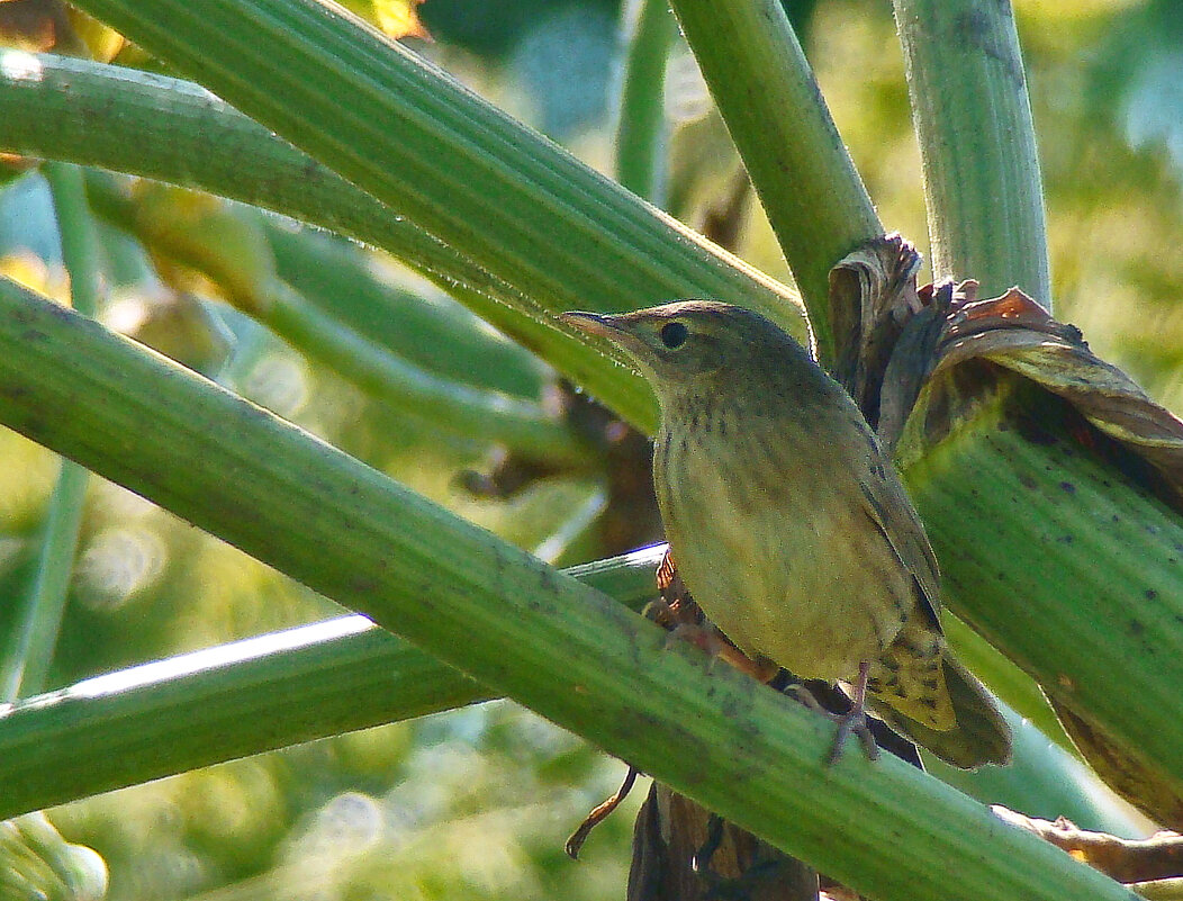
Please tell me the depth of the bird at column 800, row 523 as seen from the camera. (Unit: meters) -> 0.388
